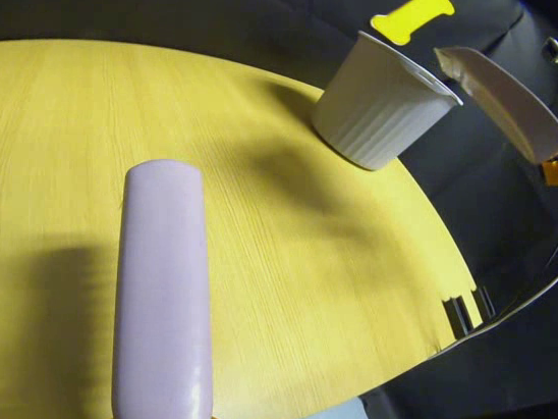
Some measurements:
Operator: What's the depth to the small broom at (164, 306)? Roughly is fine.
Robot: Approximately 4 inches.
Operator: What is the Euclidean distance between pixel (376, 62) and pixel (155, 303)? Roughly is fine.
Robot: I get 22 inches.
Operator: Camera-to-pixel (169, 241) range? Roughly is fine.
Robot: Estimated at 5 inches.
Operator: Estimate the camera's range to pixel (18, 66). Roughly is fine.
Robot: 12 inches or so.
Operator: camera to pixel (150, 210) distance pls
Roughly is fine.
Robot: The camera is 5 inches from pixel (150, 210).
